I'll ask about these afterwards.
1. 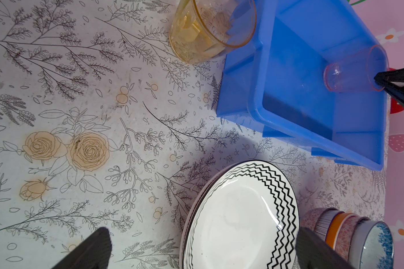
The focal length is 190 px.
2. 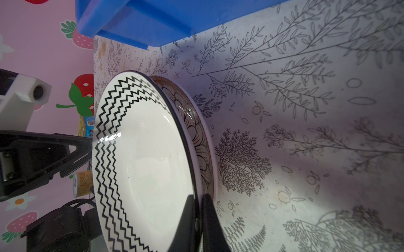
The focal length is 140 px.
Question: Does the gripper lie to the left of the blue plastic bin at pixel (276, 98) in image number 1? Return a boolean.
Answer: true

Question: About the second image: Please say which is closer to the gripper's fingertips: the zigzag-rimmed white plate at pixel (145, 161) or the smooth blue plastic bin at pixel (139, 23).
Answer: the zigzag-rimmed white plate

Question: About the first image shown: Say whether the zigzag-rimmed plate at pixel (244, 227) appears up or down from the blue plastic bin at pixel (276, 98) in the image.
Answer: down

